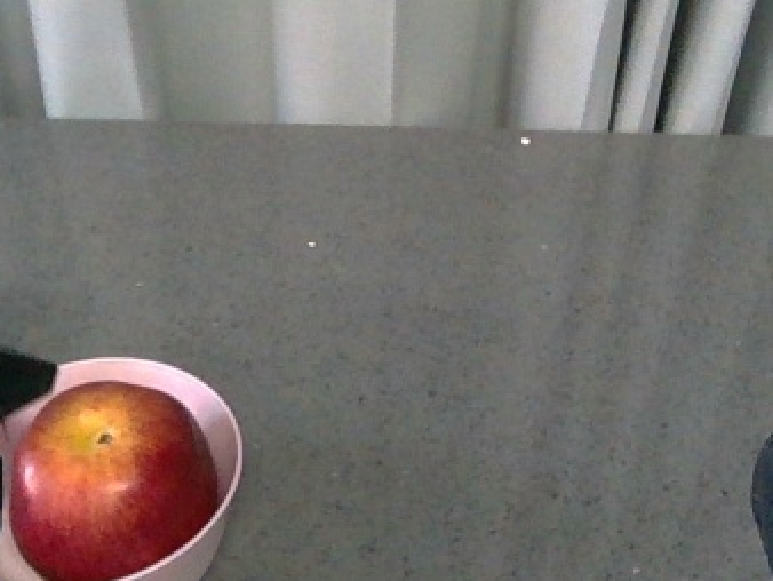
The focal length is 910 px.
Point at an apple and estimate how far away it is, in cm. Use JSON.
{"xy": [115, 490], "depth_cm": 33.4}
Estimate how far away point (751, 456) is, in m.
0.43
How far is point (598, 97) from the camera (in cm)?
69.0
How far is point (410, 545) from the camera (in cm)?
38.4
